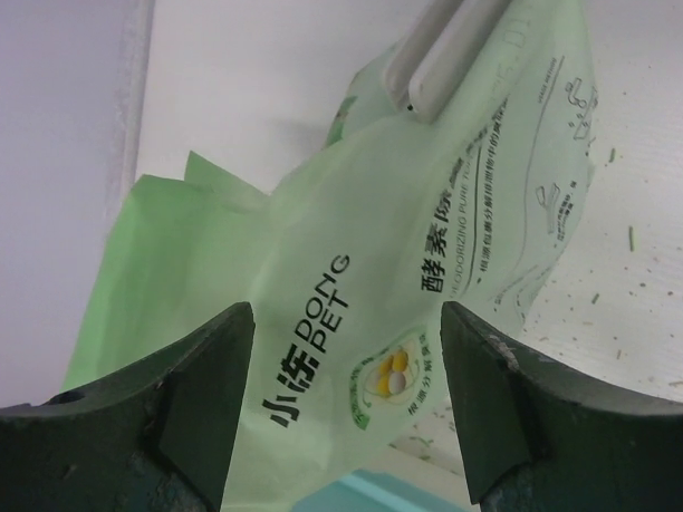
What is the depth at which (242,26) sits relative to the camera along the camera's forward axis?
0.425 metres

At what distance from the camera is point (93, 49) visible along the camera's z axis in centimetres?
45.9

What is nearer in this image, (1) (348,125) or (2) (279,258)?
(2) (279,258)

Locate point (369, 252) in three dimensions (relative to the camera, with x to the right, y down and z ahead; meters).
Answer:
(0.010, -0.001, 0.152)

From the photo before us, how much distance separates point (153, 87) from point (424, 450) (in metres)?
0.476

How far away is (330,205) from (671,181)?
231 millimetres

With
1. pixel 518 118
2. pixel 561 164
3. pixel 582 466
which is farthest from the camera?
pixel 561 164

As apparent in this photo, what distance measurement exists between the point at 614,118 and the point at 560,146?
11.5cm

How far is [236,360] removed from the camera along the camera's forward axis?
0.412ft

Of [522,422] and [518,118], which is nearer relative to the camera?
[522,422]

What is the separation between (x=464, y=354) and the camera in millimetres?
116

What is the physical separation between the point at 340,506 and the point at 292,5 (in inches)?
15.93

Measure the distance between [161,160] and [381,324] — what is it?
433 mm

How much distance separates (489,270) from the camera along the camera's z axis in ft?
0.584

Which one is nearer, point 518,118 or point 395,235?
point 395,235

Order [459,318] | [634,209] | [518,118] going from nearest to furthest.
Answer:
[459,318] → [518,118] → [634,209]

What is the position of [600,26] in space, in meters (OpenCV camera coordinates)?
(0.166, -0.147, 0.270)

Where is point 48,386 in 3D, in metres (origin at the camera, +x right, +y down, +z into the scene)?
(-0.350, 0.156, 0.524)

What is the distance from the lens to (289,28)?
0.396 m

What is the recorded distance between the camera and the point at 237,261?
0.158 meters

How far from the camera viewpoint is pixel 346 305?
0.153m

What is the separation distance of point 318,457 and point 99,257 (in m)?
0.474

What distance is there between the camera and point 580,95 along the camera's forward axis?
189 mm
